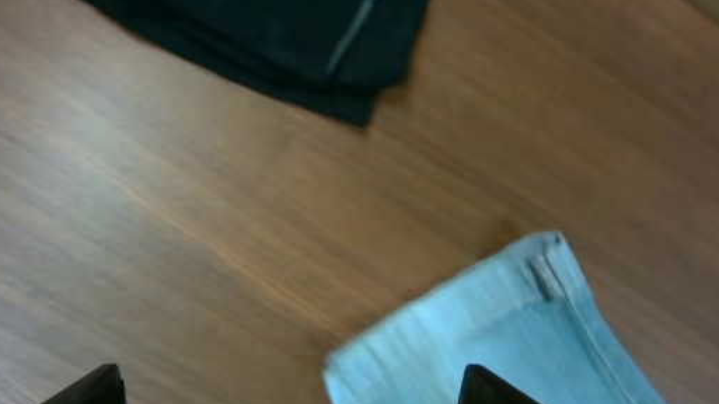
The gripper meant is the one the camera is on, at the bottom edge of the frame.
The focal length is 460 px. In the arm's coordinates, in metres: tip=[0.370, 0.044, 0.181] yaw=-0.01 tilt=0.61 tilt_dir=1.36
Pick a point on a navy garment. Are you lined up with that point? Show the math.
Navy garment: pixel (306, 35)
Where the gripper would land, going straight down: (250, 323)
Error right in the image ≈ 0.028 m
Error up in the image ≈ 0.180 m
Image right, in the arm's axes = (cos(yaw), sin(yaw)) = (cos(-0.01), sin(-0.01)) = (1.000, -0.010)
Image up, in the arm's axes = (-sin(yaw), cos(yaw)) = (0.010, 1.000)
Move = error right · image right + error up · image up = 0.028 · (1.000, -0.010) + 0.180 · (0.010, 1.000) = (0.030, 0.180) m
Goal = tip + move = (0.370, 0.044) + (0.030, 0.180) = (0.400, 0.224) m
Distance to move = √(0.030² + 0.180²) = 0.182 m
Lined up (within 0.02 m)? 0.182 ≥ 0.02, so no
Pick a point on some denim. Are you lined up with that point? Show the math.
Denim: pixel (509, 319)
Where the gripper would land, going straight down: (250, 323)
Error right in the image ≈ 0.177 m
Error up in the image ≈ 0.004 m
Image right, in the arm's axes = (cos(yaw), sin(yaw)) = (cos(-0.01), sin(-0.01)) = (1.000, -0.010)
Image up, in the arm's axes = (-sin(yaw), cos(yaw)) = (0.010, 1.000)
Move = error right · image right + error up · image up = 0.177 · (1.000, -0.010) + 0.004 · (0.010, 1.000) = (0.177, 0.002) m
Goal = tip + move = (0.370, 0.044) + (0.177, 0.002) = (0.547, 0.046) m
Distance to move = √(0.177² + 0.002²) = 0.177 m
Lined up (within 0.02 m)? 0.177 ≥ 0.02, so no
